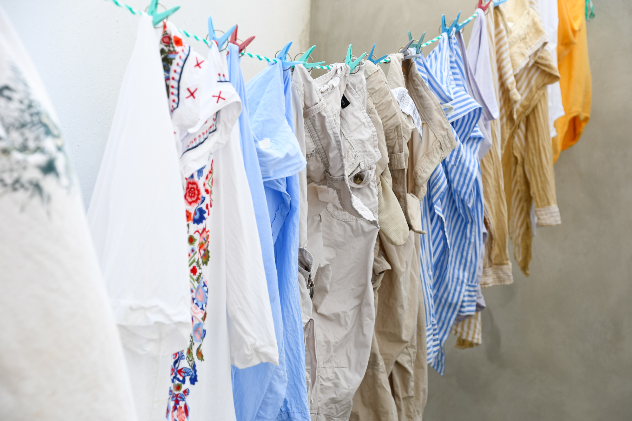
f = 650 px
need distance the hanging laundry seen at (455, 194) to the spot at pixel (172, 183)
Approximately 0.783 metres.
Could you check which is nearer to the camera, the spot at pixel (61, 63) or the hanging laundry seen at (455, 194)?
The spot at pixel (61, 63), by the look of it.
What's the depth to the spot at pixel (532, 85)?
It's about 1.619 metres away.
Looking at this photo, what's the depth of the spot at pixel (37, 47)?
Around 0.944 metres.
